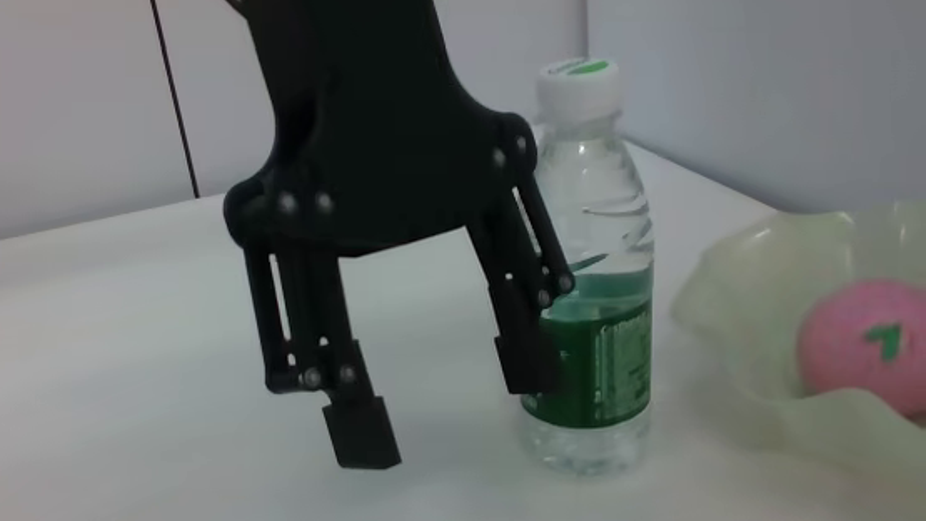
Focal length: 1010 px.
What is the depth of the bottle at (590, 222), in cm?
43.7
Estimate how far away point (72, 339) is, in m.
0.641
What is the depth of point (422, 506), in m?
0.451
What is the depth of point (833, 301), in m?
0.468
